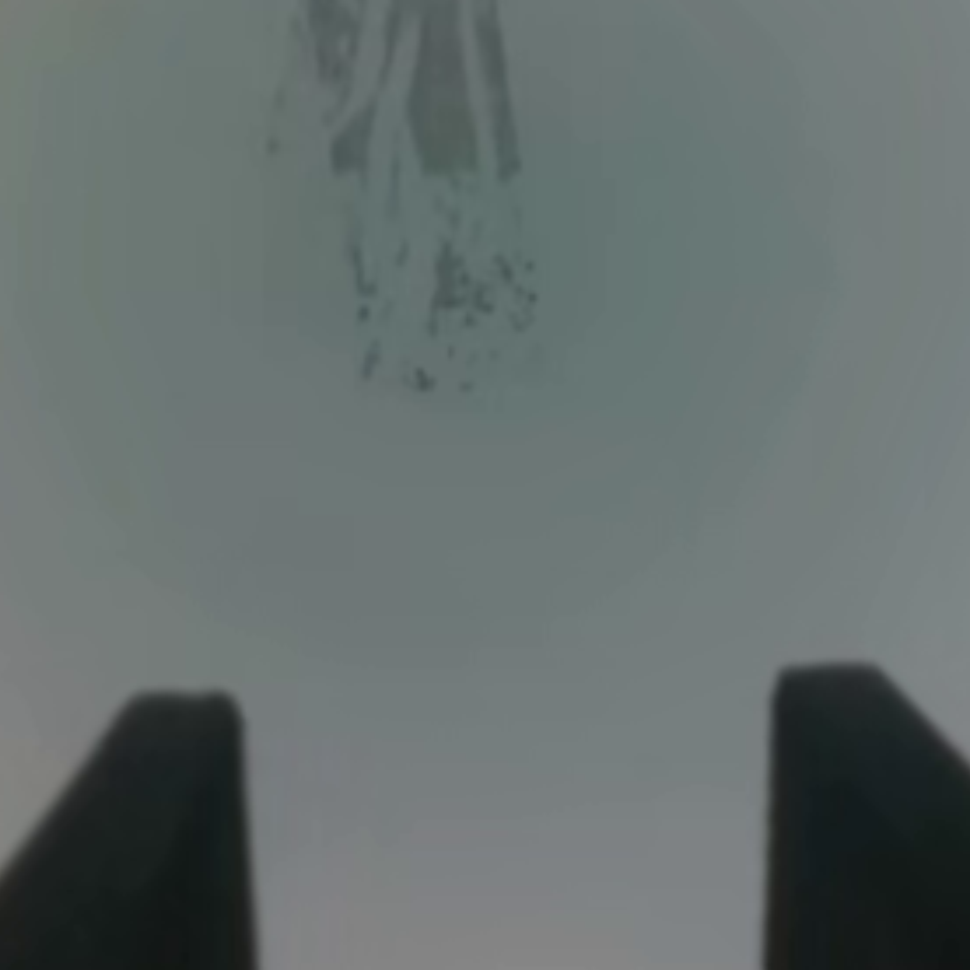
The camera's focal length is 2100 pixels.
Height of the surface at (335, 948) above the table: 0.0 inches
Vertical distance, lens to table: 14.0 inches
